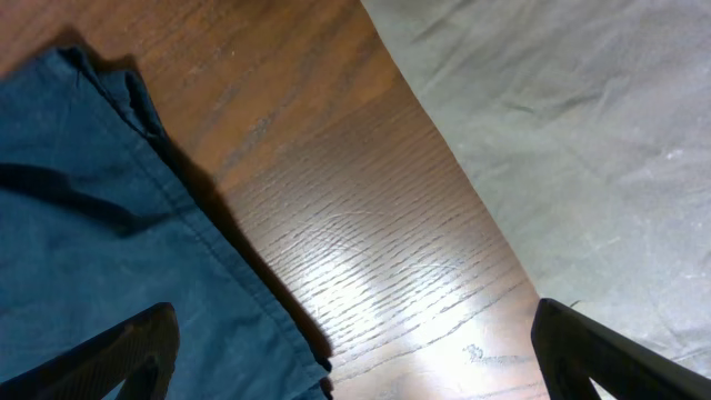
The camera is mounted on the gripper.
Query: need to line the fingers up with the cloth near (114, 248), which way, left or right?
Result: left
Query: how far ahead along the gripper direction is the cloth near (114, 248)
(Unit: inches)
Result: 4.9 in
